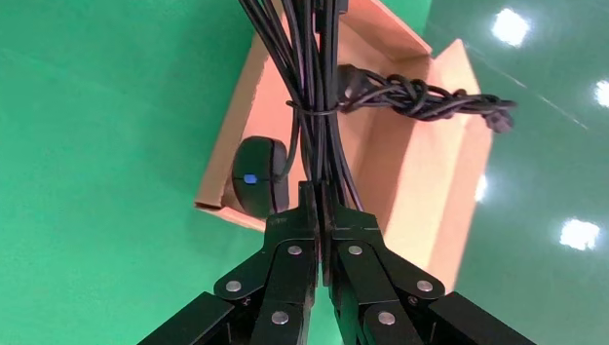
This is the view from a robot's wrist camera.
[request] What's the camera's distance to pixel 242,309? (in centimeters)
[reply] About 9.9 cm from the camera.
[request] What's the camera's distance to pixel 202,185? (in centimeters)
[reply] About 38.3 cm from the camera.
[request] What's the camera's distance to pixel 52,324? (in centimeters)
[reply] About 32.6 cm from the camera.
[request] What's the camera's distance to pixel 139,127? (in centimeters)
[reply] About 36.7 cm from the camera.
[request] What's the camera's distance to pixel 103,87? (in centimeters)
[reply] About 35.4 cm from the camera.
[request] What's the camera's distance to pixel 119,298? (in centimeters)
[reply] About 35.1 cm from the camera.
